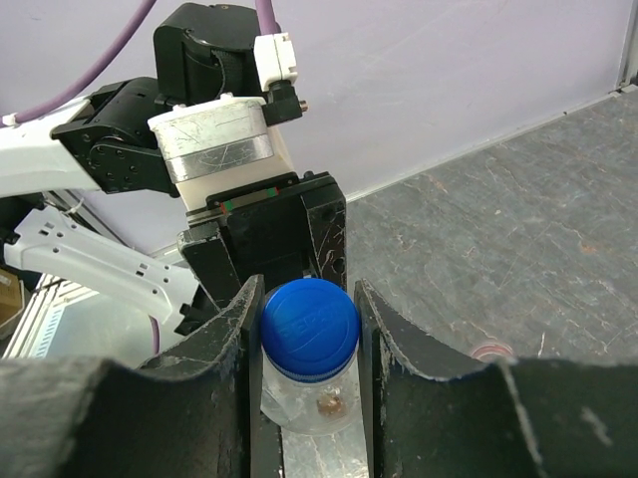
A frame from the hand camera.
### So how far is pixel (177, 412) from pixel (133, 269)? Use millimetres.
434mm

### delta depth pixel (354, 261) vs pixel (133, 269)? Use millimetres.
179mm

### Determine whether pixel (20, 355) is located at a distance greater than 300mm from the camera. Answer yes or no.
yes

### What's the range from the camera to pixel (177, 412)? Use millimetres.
50mm

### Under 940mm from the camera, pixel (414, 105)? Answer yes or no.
yes

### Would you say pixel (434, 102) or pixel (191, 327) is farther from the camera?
pixel (434, 102)

